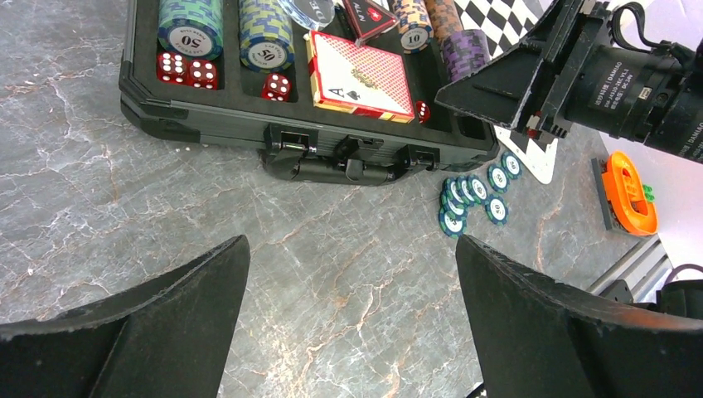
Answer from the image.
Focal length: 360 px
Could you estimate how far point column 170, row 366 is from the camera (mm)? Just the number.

86

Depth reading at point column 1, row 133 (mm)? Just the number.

220

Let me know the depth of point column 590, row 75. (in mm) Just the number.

247

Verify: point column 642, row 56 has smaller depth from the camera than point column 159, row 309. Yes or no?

no

